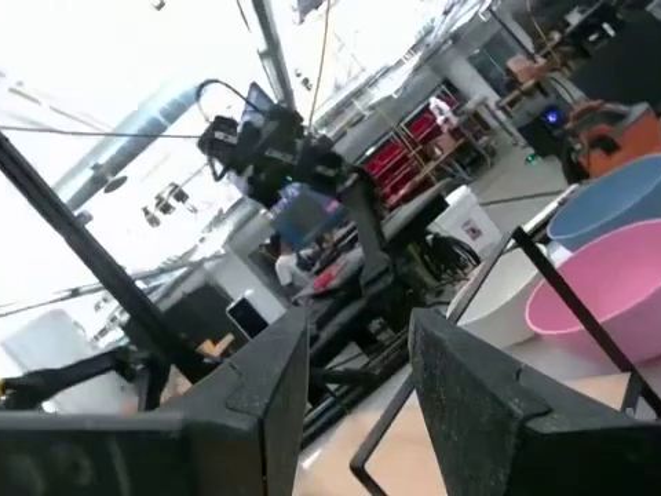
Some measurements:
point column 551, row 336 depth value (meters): 0.388
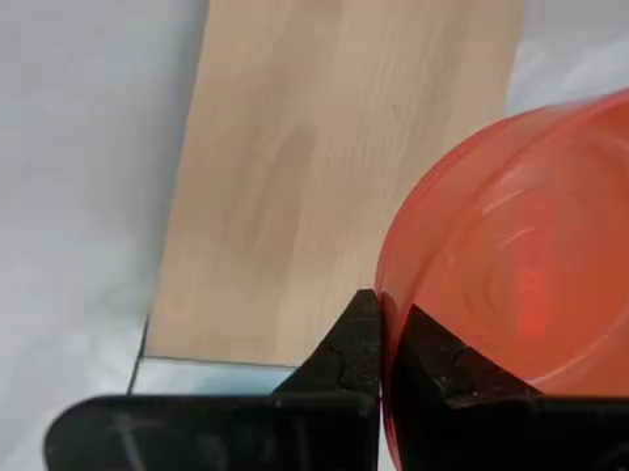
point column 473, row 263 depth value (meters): 0.126
